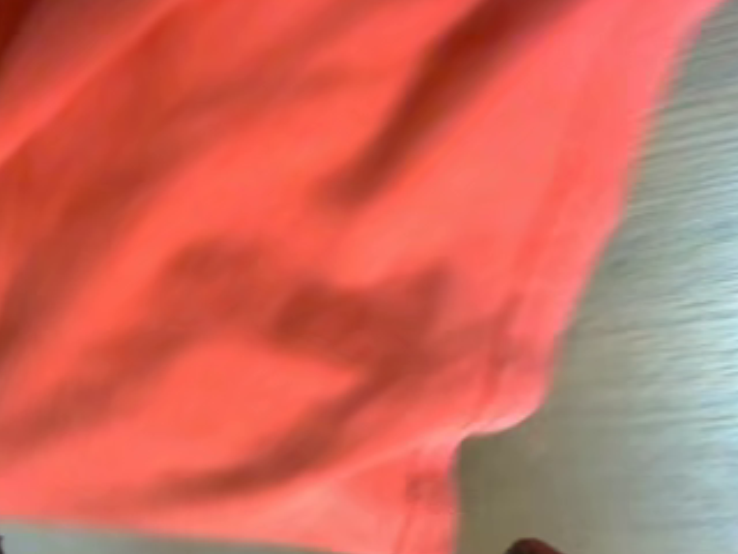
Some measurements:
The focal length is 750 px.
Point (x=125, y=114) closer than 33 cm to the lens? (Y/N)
Y
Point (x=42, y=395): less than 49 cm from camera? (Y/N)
Y
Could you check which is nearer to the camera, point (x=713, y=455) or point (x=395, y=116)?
point (x=395, y=116)
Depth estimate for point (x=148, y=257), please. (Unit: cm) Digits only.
20
